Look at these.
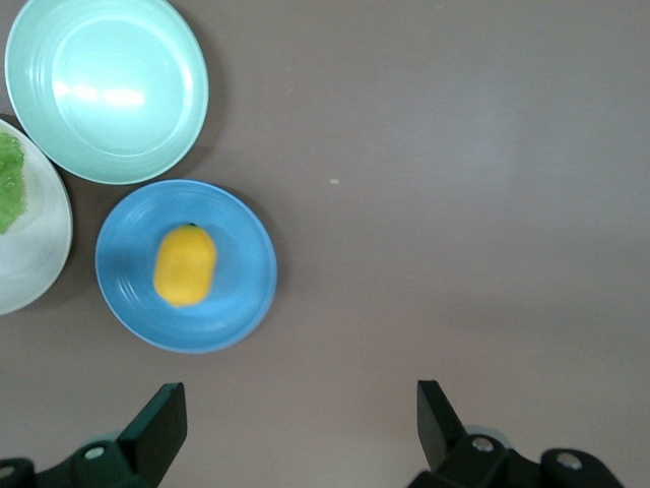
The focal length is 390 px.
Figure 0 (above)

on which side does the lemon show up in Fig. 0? left
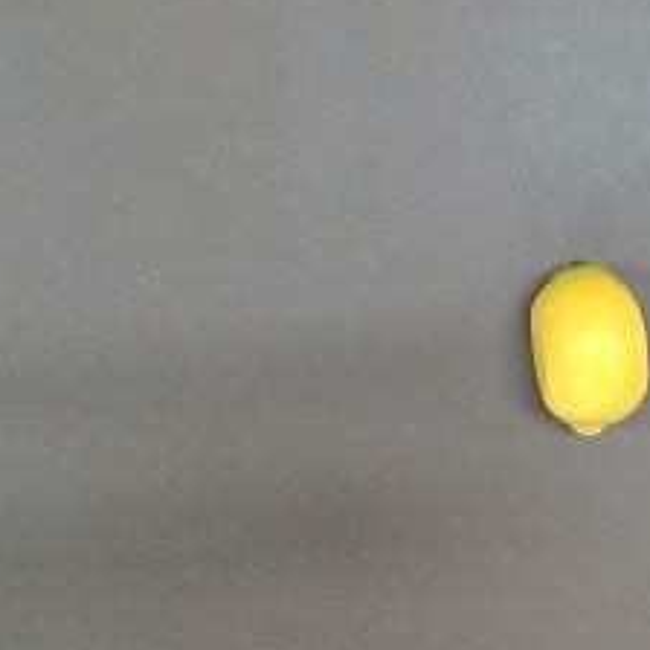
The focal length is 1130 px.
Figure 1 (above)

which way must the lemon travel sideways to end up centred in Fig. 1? left
